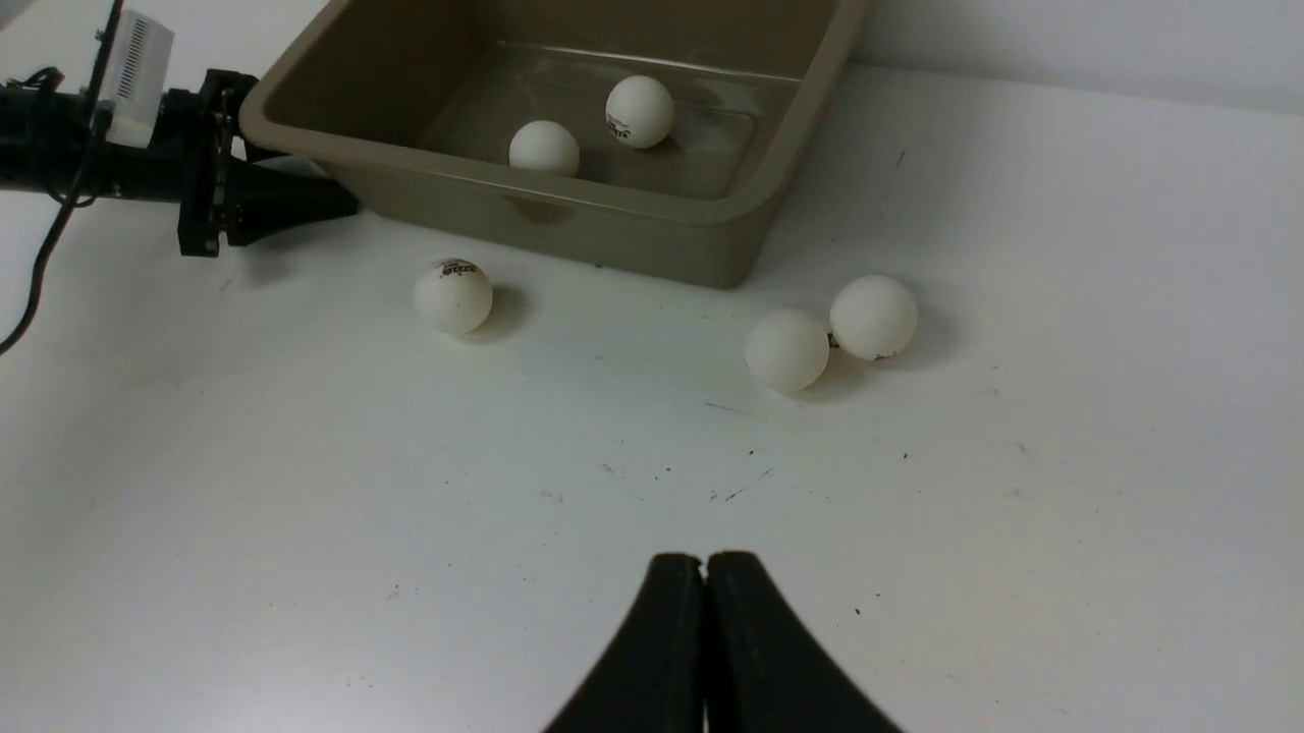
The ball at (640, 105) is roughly 39mm across.
